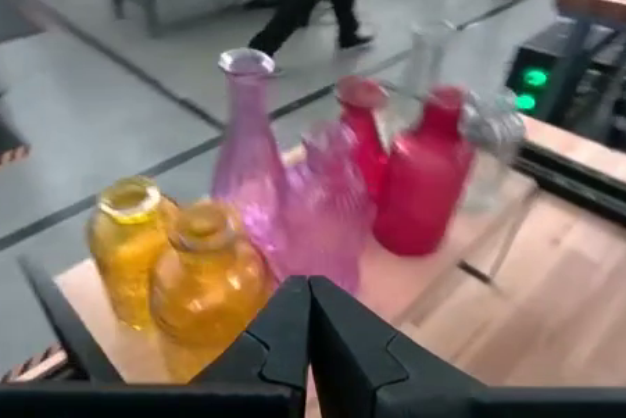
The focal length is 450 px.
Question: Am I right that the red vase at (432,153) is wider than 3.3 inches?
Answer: No

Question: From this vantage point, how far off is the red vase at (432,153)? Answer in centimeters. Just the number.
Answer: 29.9

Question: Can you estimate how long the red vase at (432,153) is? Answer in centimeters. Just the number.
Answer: 12.9

